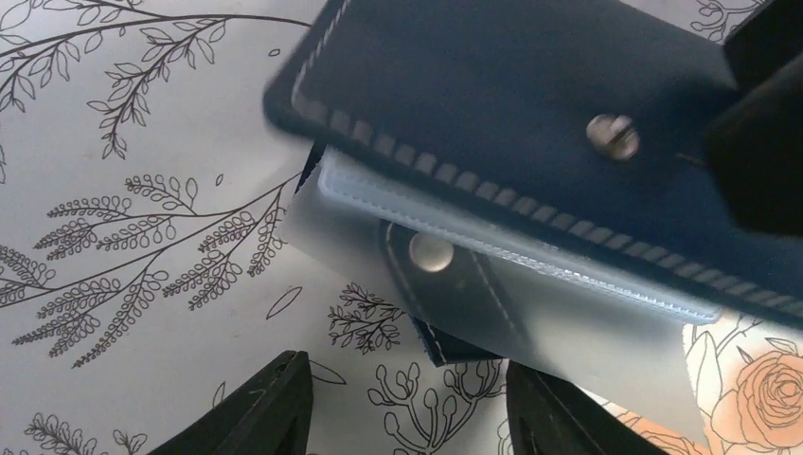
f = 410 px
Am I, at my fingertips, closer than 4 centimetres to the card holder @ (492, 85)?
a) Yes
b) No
b) No
